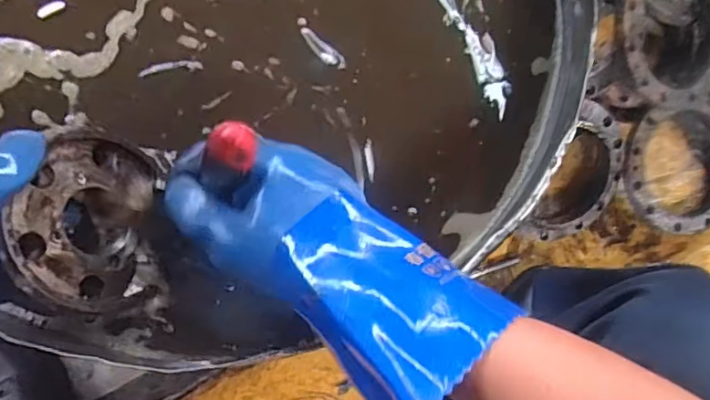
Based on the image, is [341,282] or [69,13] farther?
[69,13]

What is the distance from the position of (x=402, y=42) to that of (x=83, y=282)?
0.989ft

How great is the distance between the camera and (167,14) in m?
0.49

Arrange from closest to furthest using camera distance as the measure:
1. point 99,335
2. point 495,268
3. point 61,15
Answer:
point 99,335, point 61,15, point 495,268

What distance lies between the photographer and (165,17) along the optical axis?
1.607 ft

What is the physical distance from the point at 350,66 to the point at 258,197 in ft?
0.65

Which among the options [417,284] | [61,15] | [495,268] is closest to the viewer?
[417,284]

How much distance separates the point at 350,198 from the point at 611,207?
0.64m

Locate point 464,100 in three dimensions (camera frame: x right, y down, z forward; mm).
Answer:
(94, -83, 481)

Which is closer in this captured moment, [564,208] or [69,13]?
[69,13]

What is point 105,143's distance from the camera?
1.434ft

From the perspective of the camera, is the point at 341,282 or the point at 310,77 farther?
the point at 310,77

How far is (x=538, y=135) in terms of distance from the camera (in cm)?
47.5

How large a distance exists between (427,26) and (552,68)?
114 mm

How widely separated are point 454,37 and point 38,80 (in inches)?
12.67

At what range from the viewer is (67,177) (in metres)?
0.41

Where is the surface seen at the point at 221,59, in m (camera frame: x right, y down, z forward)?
(-0.102, -0.109, 0.485)

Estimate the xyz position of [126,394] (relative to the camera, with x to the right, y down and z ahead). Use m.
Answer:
(-0.266, 0.233, 0.718)

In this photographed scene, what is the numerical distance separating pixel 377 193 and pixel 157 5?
226 millimetres

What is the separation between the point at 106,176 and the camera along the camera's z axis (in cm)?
43.6

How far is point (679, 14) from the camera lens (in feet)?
2.54

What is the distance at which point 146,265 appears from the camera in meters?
0.45

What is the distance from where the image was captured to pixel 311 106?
1.575ft
